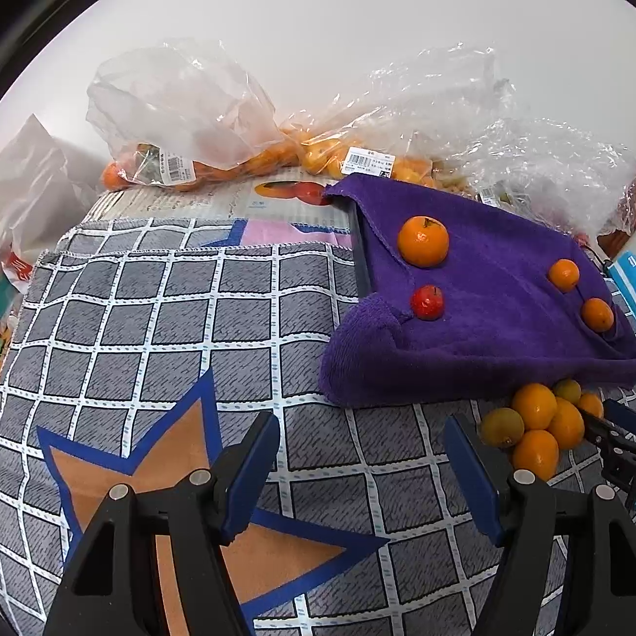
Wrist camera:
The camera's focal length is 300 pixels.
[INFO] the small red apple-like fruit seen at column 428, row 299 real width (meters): 0.02
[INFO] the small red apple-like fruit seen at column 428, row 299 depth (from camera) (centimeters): 20
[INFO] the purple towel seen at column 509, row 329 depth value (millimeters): 228
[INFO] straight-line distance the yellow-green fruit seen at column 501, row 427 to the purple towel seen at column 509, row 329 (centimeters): 10
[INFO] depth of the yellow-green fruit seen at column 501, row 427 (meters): 0.16
